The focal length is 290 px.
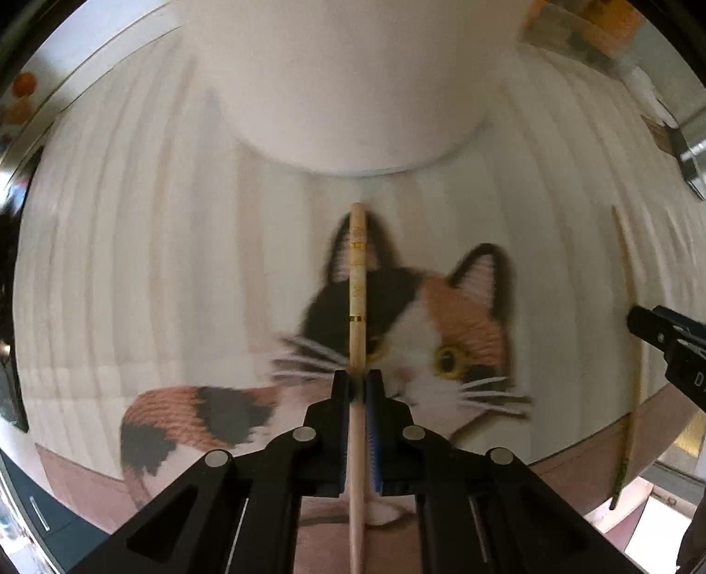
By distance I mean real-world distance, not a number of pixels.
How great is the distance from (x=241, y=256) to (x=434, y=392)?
0.115 meters

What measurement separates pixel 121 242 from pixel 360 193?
0.515 feet

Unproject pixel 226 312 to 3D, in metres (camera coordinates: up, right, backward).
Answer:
(-0.012, -0.063, -0.131)

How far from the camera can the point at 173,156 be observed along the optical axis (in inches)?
5.77

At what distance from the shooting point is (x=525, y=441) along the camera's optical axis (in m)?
0.115

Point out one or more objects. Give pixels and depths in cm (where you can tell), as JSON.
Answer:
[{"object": "cream utensil holder", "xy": [347, 73]}, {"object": "pale wooden chopstick", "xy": [355, 285], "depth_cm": 12.8}]

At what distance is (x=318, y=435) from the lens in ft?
0.237

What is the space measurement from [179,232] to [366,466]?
0.160 m

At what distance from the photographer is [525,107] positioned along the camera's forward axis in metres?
0.142

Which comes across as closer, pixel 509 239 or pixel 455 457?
pixel 455 457

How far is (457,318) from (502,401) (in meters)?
0.050

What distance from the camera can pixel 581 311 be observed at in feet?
0.404

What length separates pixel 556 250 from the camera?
5.05 inches

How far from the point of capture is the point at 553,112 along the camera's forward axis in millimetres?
141

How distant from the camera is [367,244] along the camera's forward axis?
133 mm

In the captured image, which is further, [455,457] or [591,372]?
[591,372]

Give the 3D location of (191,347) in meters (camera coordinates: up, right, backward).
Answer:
(-0.031, -0.085, -0.130)
